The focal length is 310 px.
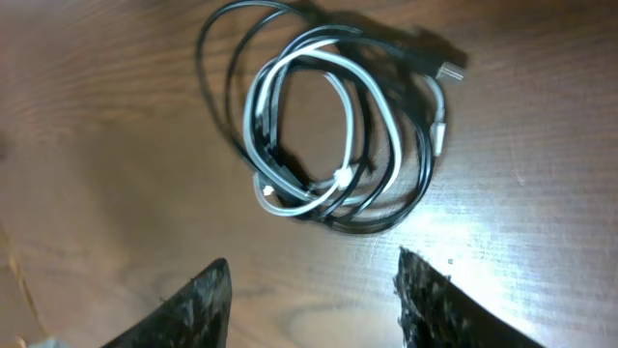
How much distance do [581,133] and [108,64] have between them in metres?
0.404

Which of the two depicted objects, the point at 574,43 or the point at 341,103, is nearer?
the point at 574,43

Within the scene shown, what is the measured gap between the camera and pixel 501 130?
0.168m

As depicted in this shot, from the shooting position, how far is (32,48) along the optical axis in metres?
0.414

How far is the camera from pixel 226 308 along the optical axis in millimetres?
94

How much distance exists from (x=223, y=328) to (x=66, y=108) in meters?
0.454

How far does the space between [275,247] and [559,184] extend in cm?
20.7

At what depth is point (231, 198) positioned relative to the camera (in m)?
0.292

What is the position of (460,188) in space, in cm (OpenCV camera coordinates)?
(9.2, 0.9, 18.6)

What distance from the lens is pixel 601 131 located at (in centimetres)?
14.7

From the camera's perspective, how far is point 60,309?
666 millimetres

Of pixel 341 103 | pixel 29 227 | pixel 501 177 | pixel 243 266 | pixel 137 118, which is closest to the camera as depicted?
pixel 501 177

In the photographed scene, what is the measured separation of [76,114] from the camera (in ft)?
1.311

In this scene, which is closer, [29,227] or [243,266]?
[243,266]

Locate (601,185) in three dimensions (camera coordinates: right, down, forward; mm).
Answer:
(144, 6, 152)

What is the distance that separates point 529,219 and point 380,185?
0.276ft

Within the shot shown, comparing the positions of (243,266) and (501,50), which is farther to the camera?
(243,266)

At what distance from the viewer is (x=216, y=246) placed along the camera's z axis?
1.058ft

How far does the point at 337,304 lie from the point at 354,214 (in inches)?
3.43

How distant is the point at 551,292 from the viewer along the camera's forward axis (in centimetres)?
17.6

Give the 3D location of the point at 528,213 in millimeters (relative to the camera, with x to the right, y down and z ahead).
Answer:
(123, 22, 171)

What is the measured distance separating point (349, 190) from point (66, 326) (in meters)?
0.792

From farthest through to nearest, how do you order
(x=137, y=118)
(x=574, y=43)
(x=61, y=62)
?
1. (x=61, y=62)
2. (x=137, y=118)
3. (x=574, y=43)
